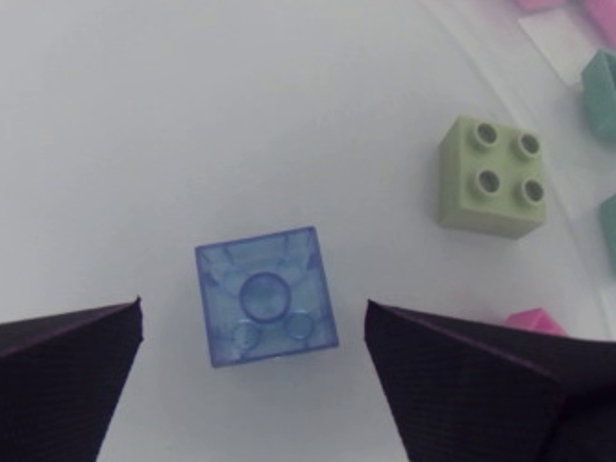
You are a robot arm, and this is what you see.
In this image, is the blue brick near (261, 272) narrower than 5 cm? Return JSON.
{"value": true}
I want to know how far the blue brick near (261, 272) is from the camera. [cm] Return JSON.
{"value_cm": 10.5}
